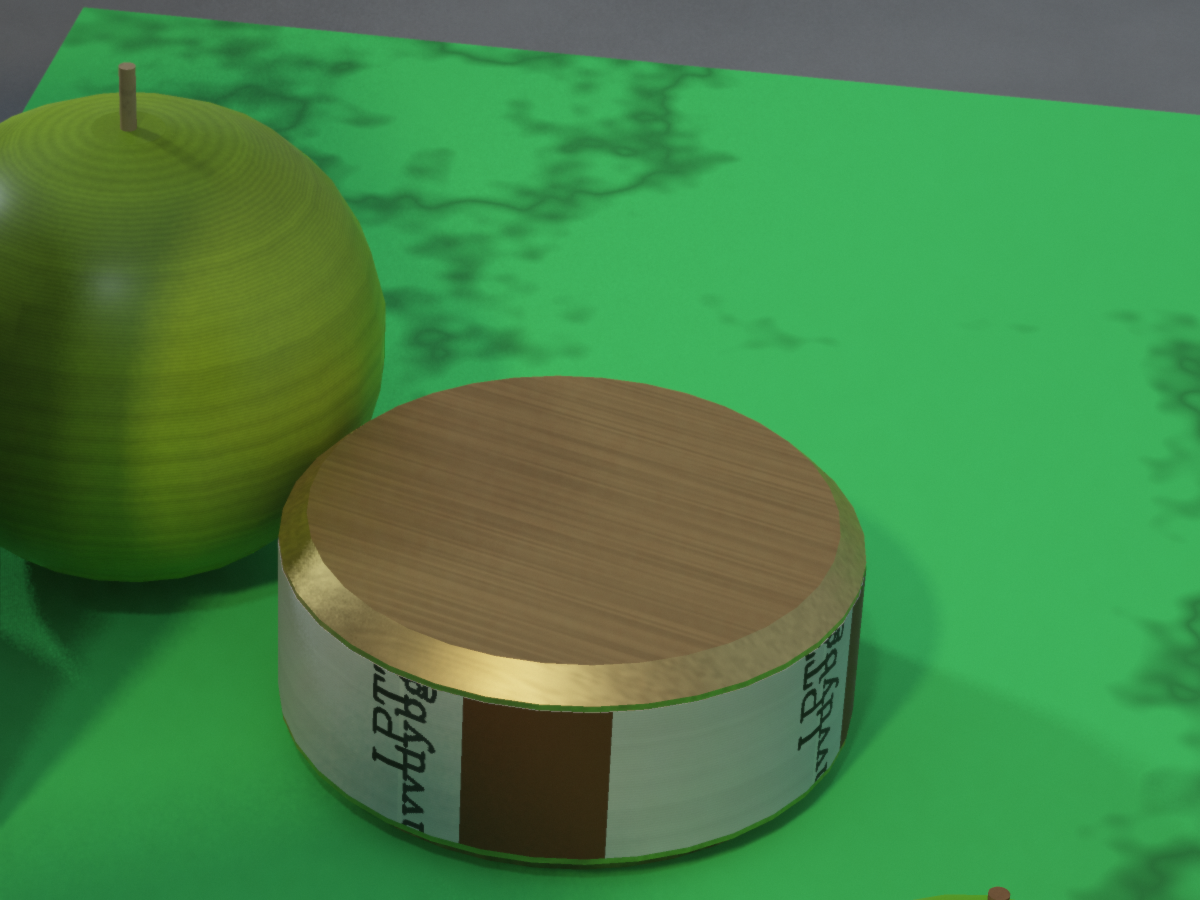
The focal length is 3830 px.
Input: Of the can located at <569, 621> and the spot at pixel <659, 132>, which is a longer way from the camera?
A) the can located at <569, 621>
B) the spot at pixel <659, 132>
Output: B
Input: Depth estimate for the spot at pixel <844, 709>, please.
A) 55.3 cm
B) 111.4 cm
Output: A
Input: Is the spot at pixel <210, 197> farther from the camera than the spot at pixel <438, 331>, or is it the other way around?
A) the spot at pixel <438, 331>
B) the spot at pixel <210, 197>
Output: A
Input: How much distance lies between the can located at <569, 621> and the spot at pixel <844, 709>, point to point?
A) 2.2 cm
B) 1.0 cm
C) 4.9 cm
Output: C
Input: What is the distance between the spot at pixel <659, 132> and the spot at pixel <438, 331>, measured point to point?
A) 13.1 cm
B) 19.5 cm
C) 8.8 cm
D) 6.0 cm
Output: C
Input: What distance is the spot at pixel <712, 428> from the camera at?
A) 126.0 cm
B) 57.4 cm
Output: B
